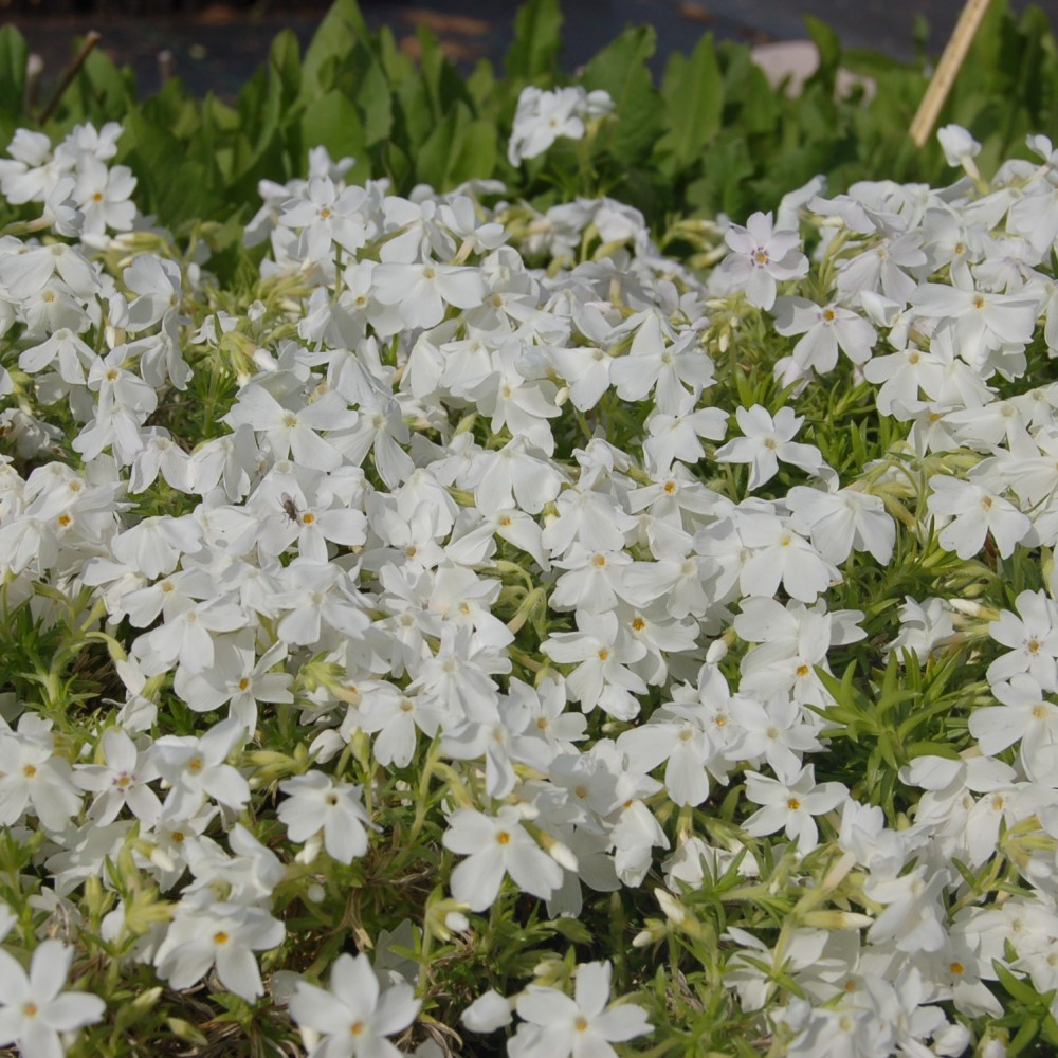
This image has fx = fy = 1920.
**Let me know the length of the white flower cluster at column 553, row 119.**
Probably 0.029 m.

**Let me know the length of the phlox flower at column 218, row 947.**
Probably 0.023 m.

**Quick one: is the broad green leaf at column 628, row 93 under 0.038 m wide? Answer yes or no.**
Yes.

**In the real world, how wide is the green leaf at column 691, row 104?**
Somewhere near 0.019 m.

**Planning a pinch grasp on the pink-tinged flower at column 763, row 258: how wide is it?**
0.020 m or so.

